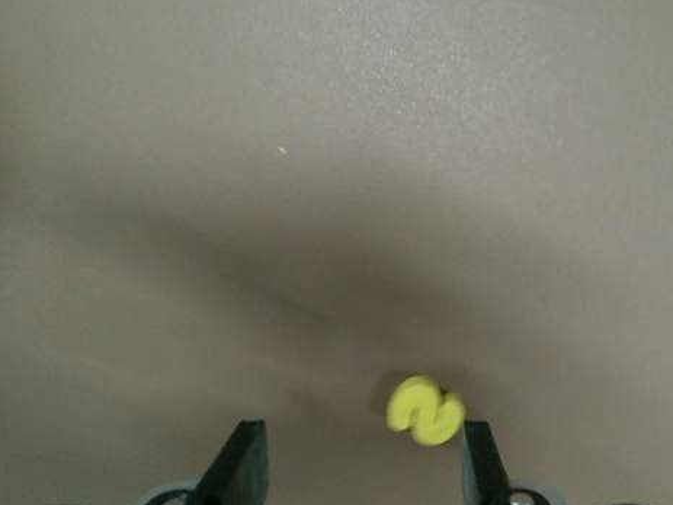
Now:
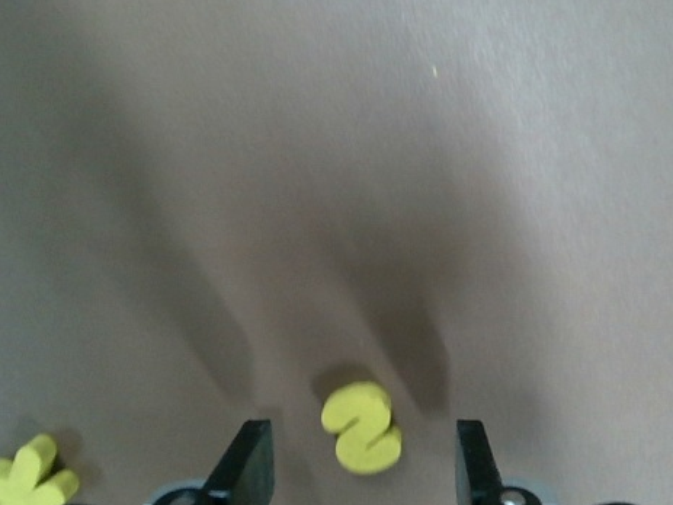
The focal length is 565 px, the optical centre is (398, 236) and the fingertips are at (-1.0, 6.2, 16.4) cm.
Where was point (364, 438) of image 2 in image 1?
[428, 423]
